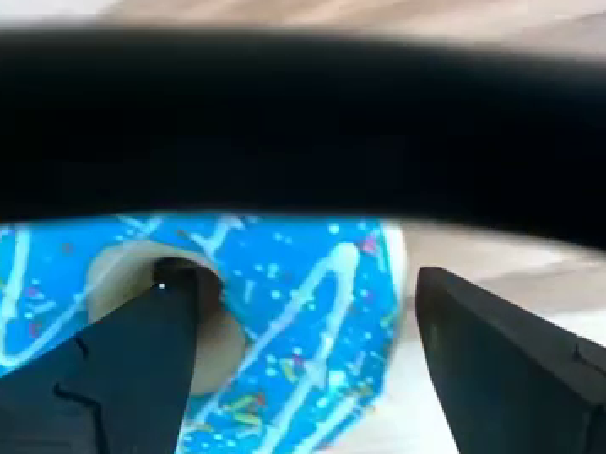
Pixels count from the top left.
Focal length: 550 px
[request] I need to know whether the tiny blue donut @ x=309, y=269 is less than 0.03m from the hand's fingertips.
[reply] yes
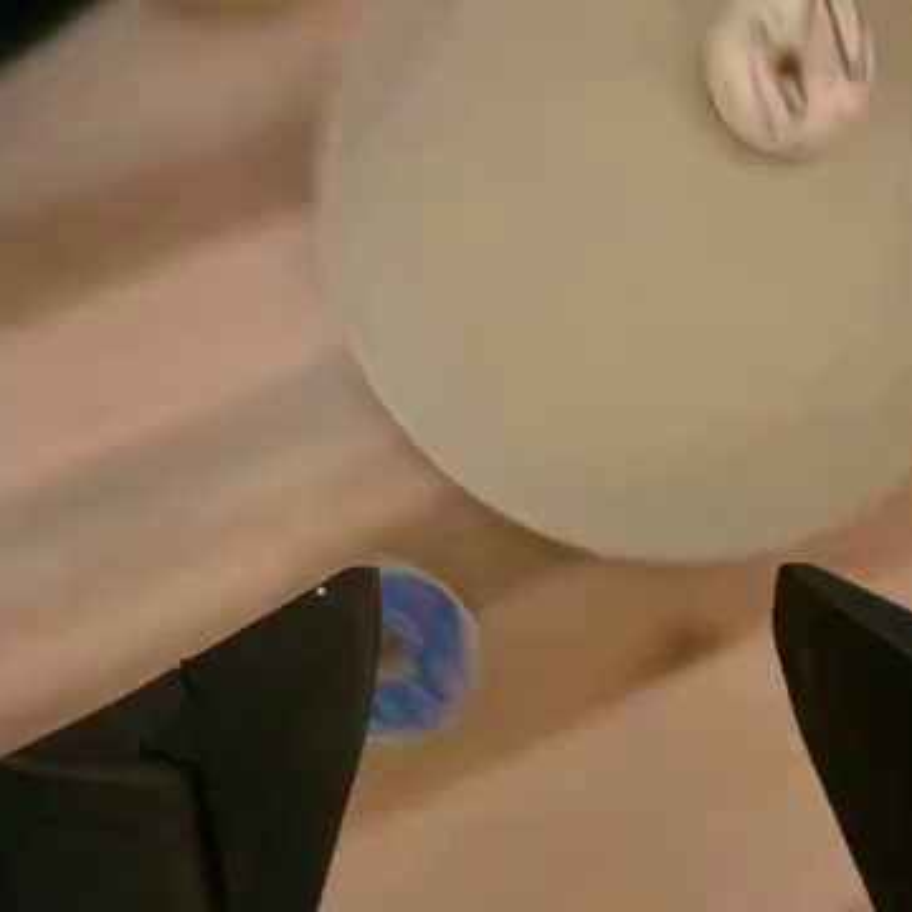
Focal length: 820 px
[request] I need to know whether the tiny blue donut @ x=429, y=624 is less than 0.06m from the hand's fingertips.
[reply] no
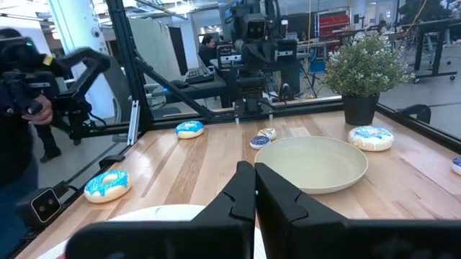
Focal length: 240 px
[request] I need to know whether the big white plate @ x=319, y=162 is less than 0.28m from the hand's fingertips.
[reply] no
